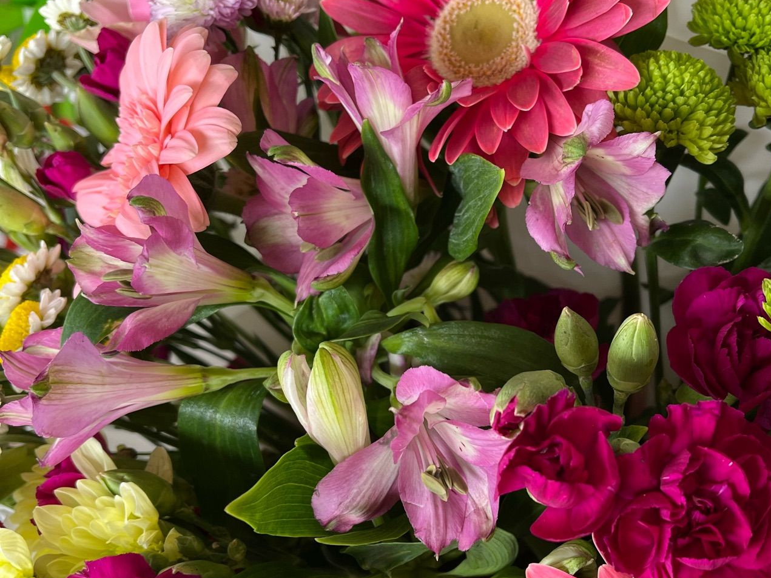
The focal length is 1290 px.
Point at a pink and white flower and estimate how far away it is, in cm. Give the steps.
Pixel: (161, 128)
Endpoints: (120, 230), (202, 28)
Apparent size = sqrt((202 - 120)^2 + (230 - 28)^2) = 218 px
Actual size: about 6.2 cm
Distance from the camera = focal length * actual size / apparent size = 1290 * 6.2 / 218 = 36.7 cm
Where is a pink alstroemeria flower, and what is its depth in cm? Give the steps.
Pixel: (156, 270)
Endpoints: (71, 248), (273, 296)
Apparent size = sqrt((273 - 71)^2 + (296 - 248)^2) = 208 px
Actual size: about 5.7 cm
Distance from the camera = focal length * actual size / apparent size = 1290 * 5.7 / 208 = 35.4 cm
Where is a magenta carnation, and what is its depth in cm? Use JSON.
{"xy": [699, 512], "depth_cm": 29.0}
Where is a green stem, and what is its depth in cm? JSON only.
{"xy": [768, 197], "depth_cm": 40.7}
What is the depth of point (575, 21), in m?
0.360
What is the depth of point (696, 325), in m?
0.359
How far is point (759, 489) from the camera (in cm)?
29.1
